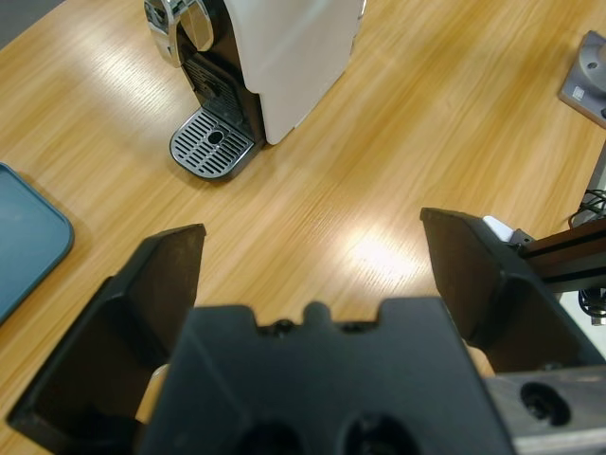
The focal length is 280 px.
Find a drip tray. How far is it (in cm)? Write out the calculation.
Pixel: (209, 147)
Endpoints: (179, 128), (240, 167)
Size in the image = √((240 - 179)² + (167 - 128)²) = 72 px
True size ≈ 8.8 cm
Distance = focal length · true size / size in the image = 280 · 8.8 / 72 = 34.2 cm
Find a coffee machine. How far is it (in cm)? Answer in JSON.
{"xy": [259, 61], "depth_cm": 23.8}
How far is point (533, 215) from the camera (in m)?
0.372
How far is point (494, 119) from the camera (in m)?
0.407
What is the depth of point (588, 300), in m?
0.252
